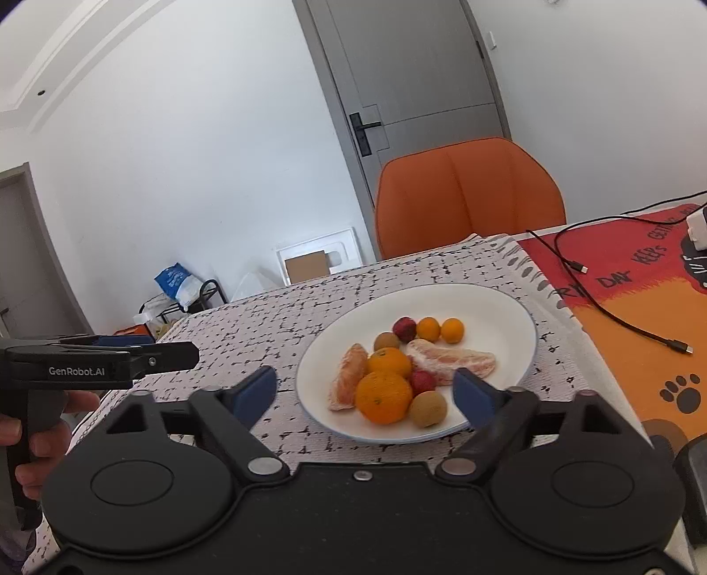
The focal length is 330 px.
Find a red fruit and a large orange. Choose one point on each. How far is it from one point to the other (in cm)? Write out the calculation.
Red fruit: pixel (406, 328), depth ≈ 31.9 cm
Large orange: pixel (384, 396), depth ≈ 22.4 cm
Gap in the image plane ≈ 4.7 cm
Depth gap = 31.9 - 22.4 = 9.5 cm
Total distance = √(gap in the image plane² + depth gap²) = √(4.7² + 9.5²) = 10.6 cm
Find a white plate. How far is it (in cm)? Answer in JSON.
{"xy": [499, 326], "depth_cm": 27.8}
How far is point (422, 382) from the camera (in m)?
0.24
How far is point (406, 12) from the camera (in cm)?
123.8
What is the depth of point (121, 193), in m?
1.74
